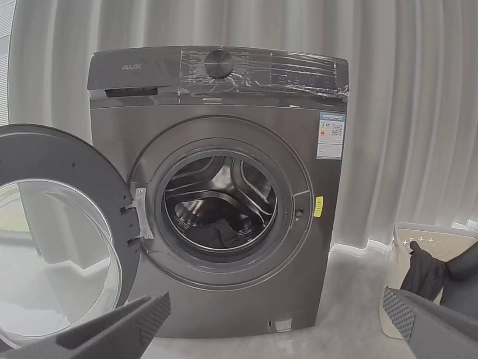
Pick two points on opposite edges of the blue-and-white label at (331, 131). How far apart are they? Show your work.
Physical span ~ 10.8 cm
Endpoints: (329, 159), (333, 113)
Span in the image = sqrt((333 - 329)**2 + (159 - 113)**2) = 46 px
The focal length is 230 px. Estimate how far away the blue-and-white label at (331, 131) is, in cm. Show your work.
Distance = focal length * physical span / span in the image = 230 * 10.8 / 46 = 54.0 cm
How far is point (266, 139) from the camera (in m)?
0.498
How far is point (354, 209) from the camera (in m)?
1.163
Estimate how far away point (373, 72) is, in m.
0.965
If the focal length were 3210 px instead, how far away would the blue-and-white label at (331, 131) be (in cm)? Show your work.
Distance = focal length * physical span / span in the image = 3210 * 10.8 / 46 = 753.7 cm
